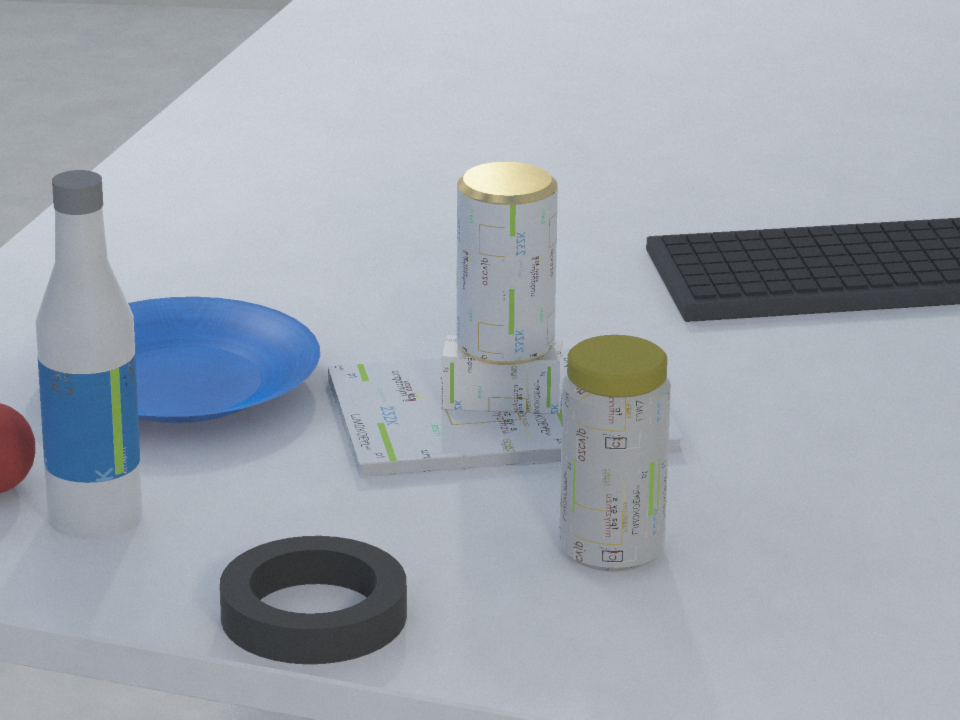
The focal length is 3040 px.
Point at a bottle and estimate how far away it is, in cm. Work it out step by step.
Position in the image: (87, 374)
Opposite edges: (76, 170), (95, 538)
Apparent span = sqrt((95 - 76)^2 + (538 - 170)^2) = 368 px
Actual span: about 23.6 cm
Depth = focal length * actual span / apparent span = 3040 * 23.6 / 368 = 195.0 cm
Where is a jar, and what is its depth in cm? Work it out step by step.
Position in the image: (614, 452)
Opposite edges: (612, 570), (617, 335)
Apparent span = sqrt((617 - 612)^2 + (570 - 335)^2) = 235 px
Actual span: about 14.4 cm
Depth = focal length * actual span / apparent span = 3040 * 14.4 / 235 = 186.3 cm
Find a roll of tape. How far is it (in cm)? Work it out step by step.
Position in the image: (313, 629)
Opposite edges: (220, 600), (406, 600)
Apparent span = 406 - 220 = 186 px
Actual span: about 11.0 cm
Depth = focal length * actual span / apparent span = 3040 * 11.0 / 186 = 179.8 cm
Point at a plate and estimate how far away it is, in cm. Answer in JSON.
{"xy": [215, 356], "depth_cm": 213.5}
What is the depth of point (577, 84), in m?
2.64
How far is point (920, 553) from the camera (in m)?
1.90
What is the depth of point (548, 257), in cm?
199.6
